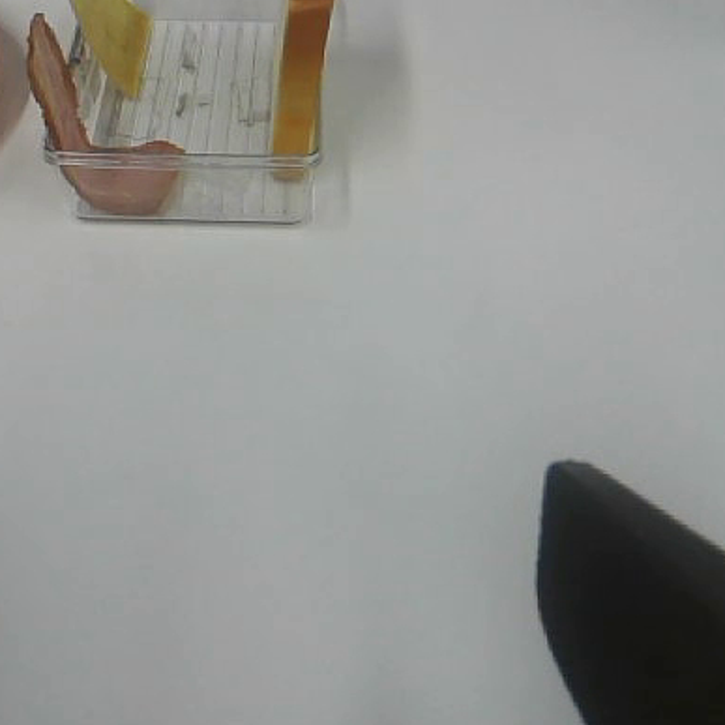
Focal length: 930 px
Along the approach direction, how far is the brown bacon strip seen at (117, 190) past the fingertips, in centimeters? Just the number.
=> 34.9
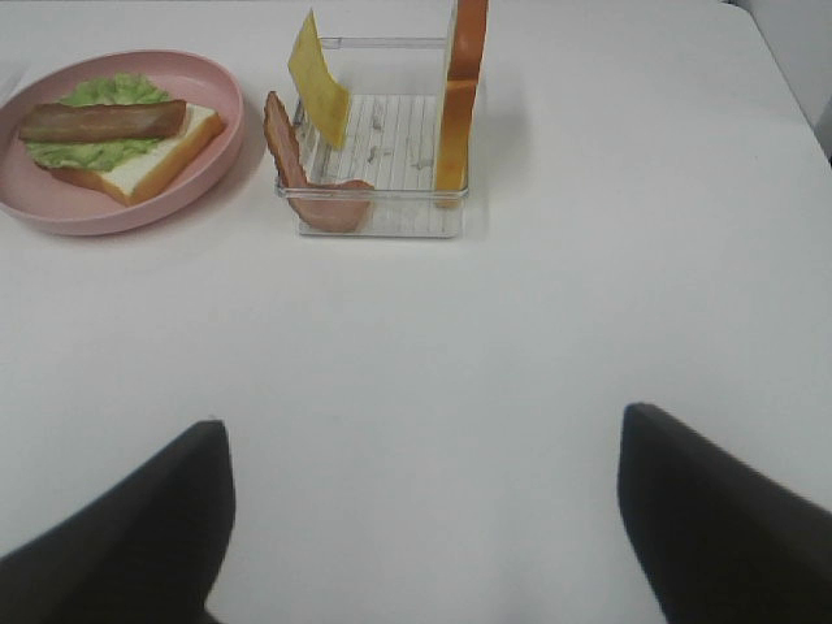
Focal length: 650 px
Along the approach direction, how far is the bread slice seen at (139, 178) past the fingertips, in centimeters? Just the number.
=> 37.8
